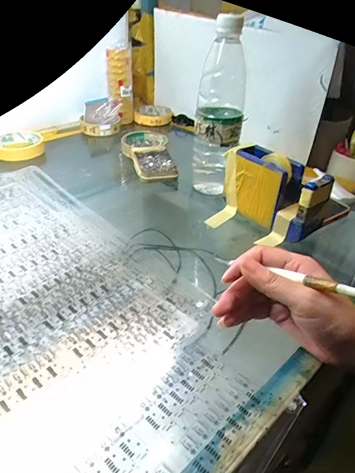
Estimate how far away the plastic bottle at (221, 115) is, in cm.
48.9
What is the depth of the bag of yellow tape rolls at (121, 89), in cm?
76.1
